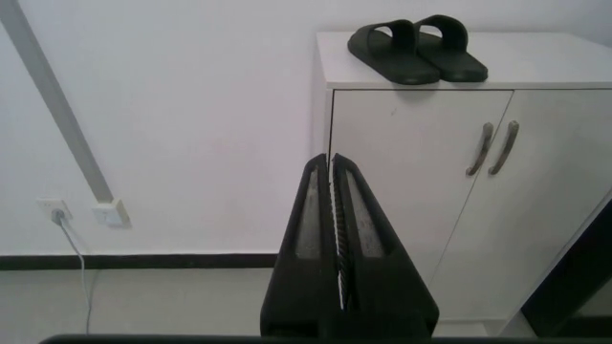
which one is more distant point column 125, row 108 or point column 441, row 24
Answer:
point column 125, row 108
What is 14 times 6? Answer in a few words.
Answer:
It is 84
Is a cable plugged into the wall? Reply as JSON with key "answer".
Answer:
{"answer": "yes"}
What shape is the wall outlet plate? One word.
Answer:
square
Is the black slippers near column 419, row 48 nearer to the camera than point column 253, row 58, or the other way round?
Answer:
Should be the black slippers near column 419, row 48.
What's the depth to point column 360, row 110? Report lengths in inches.
Answer:
Point column 360, row 110 sits about 18.5 inches away.
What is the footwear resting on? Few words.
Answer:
on top of a white cabinet
